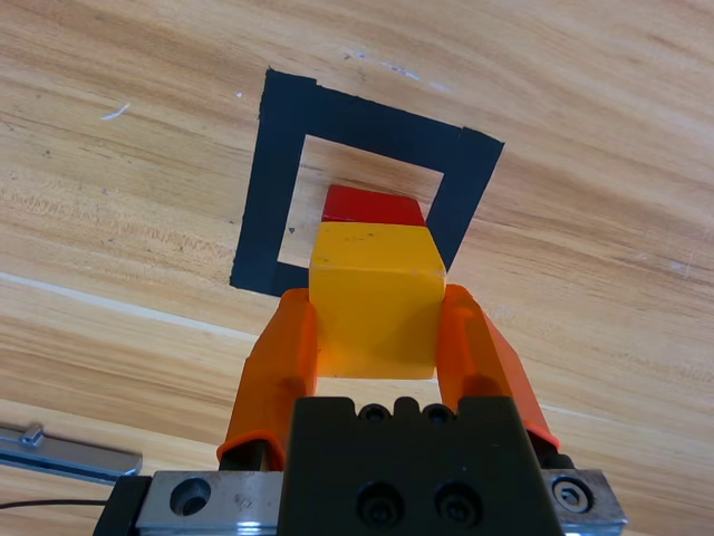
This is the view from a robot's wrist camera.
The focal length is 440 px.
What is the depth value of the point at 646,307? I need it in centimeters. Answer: 22.3
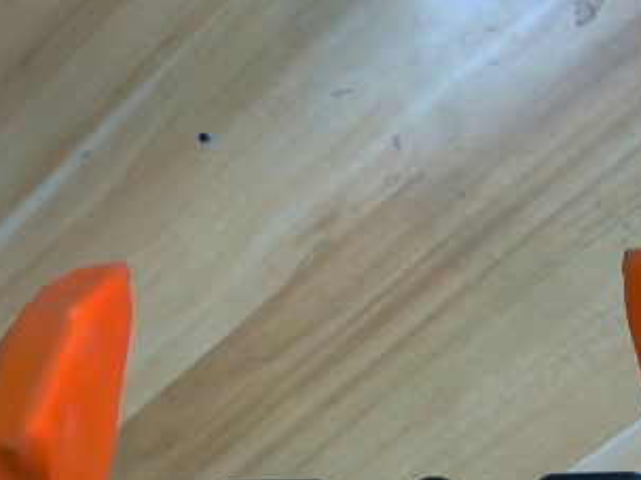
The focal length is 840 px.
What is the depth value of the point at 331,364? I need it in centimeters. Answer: 29.3
